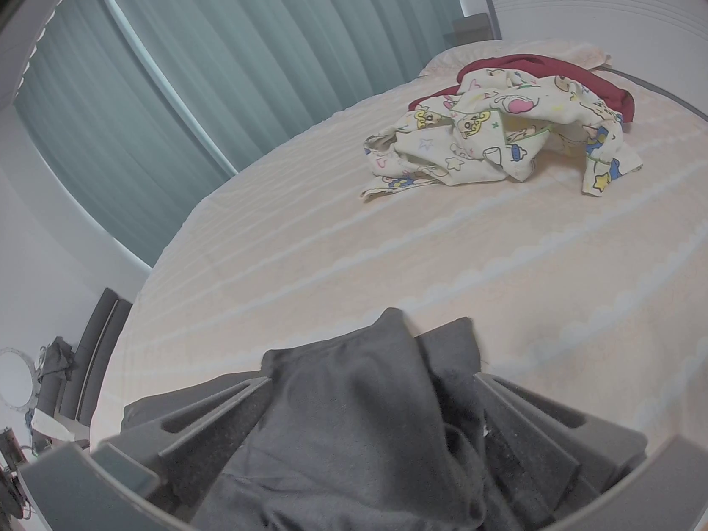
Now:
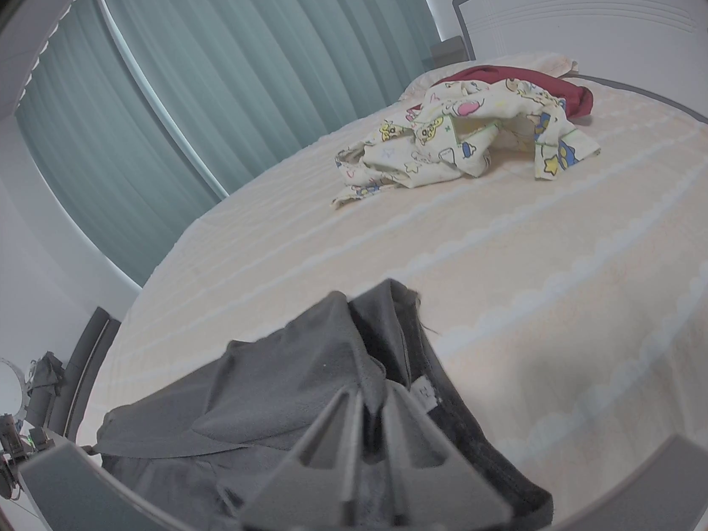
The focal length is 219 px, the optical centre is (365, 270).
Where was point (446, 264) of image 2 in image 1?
[495, 285]
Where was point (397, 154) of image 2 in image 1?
[436, 146]
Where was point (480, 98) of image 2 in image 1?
[533, 96]
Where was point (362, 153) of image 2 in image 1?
[392, 139]
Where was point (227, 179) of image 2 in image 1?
[235, 156]
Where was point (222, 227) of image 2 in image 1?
[234, 209]
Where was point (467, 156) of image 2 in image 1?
[516, 160]
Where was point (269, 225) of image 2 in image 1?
[288, 213]
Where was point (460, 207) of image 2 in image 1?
[507, 217]
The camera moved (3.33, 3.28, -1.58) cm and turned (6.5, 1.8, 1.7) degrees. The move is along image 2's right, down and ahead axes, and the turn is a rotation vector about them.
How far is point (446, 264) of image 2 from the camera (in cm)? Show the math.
Match in image 1: (495, 285)
Lens distortion: too large to triangulate
Depth by eye ≈ 18.2 cm
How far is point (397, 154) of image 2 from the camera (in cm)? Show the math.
Match in image 1: (436, 146)
Lens distortion: too large to triangulate
Depth by eye ≈ 28.8 cm
